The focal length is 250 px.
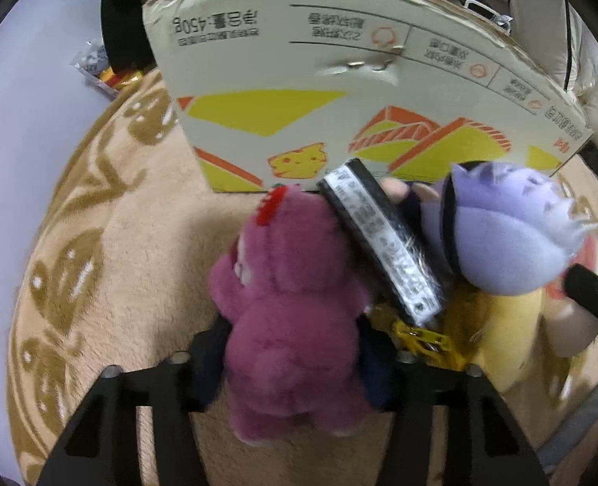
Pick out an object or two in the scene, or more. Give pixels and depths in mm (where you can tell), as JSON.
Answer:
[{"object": "magenta plush bear", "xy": [291, 306], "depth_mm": 84}, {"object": "open cardboard box", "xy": [335, 107], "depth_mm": 88}, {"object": "purple-haired plush doll", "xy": [506, 234]}, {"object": "yellow plush", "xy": [494, 333], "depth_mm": 87}, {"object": "black barcoded packet", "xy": [383, 242], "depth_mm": 81}]

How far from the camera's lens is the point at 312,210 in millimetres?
90

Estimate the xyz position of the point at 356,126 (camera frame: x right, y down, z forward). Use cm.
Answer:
(2.5, -5.1, 9.8)

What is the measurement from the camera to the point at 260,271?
3.52 inches

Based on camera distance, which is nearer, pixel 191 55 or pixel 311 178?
pixel 191 55

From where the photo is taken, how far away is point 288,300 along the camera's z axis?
8.5 cm

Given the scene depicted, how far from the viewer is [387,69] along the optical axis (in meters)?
0.07

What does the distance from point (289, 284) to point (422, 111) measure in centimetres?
9.1

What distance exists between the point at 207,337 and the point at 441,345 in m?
0.11

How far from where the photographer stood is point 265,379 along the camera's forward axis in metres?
0.07

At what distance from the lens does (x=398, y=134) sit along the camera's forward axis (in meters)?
0.10

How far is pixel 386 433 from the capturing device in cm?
9.7

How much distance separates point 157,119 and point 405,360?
0.878 ft

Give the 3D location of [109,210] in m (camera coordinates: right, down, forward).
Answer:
(-0.148, -0.026, 0.149)

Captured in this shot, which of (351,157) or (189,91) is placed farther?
(351,157)

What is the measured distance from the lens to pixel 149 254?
13.1cm

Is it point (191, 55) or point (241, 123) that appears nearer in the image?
point (191, 55)

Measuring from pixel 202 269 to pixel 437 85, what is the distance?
5.69 inches
